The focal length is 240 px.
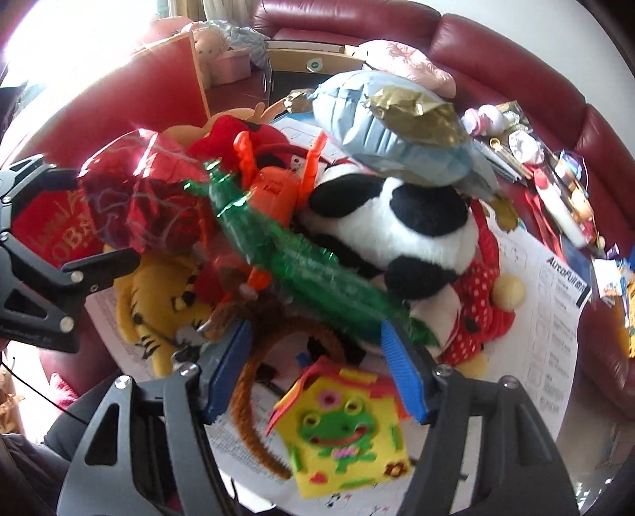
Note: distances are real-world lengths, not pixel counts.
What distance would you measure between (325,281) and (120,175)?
0.14 meters

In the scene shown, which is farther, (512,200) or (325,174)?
(512,200)

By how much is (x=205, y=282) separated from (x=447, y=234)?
0.613 feet

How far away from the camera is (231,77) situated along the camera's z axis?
2.088 feet

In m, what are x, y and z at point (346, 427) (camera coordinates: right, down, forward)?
(0.018, 0.107, 0.129)

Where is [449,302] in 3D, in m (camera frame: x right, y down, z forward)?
(0.105, 0.035, 0.173)

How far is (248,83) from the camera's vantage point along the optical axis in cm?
63.7

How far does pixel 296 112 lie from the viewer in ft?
0.46

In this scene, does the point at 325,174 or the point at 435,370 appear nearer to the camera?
the point at 435,370

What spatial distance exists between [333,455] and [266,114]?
371 mm

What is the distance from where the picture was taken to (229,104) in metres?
0.54

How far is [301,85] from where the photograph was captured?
17.26 inches

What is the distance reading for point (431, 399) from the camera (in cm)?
6.2

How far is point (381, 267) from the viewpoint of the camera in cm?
17.9

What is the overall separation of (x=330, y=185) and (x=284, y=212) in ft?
0.13

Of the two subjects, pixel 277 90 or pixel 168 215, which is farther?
pixel 277 90

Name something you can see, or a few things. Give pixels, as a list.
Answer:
- pale blue balloon (394, 137)

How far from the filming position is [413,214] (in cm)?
13.1
